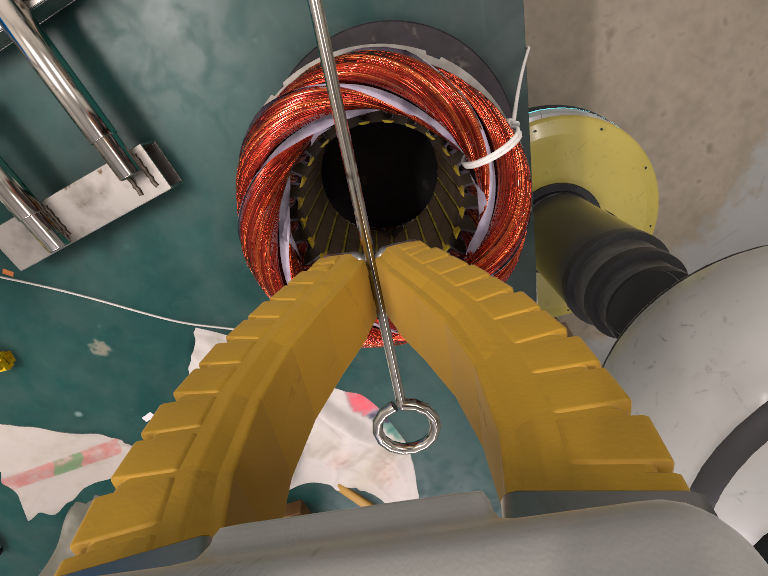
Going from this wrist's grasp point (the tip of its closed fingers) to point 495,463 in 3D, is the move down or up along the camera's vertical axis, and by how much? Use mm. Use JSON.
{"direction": "down", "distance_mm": 37}

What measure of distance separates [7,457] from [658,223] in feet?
4.688

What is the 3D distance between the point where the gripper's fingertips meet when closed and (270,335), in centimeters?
6.2

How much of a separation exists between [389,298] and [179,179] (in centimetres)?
28.5

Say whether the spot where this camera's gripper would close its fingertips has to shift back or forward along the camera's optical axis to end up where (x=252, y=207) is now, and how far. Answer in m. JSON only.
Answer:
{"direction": "forward", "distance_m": 0.025}

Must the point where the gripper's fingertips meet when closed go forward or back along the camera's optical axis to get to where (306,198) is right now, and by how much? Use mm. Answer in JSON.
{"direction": "forward", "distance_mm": 77}

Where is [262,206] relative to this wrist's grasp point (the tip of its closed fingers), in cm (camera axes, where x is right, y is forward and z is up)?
(-5.2, 2.6, 3.5)

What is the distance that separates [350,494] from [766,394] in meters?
0.420

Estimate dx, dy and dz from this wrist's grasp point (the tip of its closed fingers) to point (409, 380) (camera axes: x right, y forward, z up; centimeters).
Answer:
(3.0, 28.8, -10.1)

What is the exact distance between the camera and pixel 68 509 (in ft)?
1.741

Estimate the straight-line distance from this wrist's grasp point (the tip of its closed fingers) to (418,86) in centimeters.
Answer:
8.3

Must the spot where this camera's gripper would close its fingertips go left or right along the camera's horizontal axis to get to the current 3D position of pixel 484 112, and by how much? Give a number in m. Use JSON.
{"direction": "right", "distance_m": 0.046}

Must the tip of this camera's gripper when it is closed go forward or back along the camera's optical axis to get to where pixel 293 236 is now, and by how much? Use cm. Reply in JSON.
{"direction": "forward", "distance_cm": 7.3}

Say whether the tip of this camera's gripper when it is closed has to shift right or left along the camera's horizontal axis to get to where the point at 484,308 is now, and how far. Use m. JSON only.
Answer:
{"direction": "right", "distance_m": 0.028}

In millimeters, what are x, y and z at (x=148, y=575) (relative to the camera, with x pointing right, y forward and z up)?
(-27, 49, -33)

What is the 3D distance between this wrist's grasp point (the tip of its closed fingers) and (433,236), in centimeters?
11.3

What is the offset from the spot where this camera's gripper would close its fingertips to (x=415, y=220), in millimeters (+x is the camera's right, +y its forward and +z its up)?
(27, 157, 49)

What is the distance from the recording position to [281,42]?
320 millimetres

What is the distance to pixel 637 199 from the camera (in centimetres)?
87.7

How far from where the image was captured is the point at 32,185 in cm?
36.1
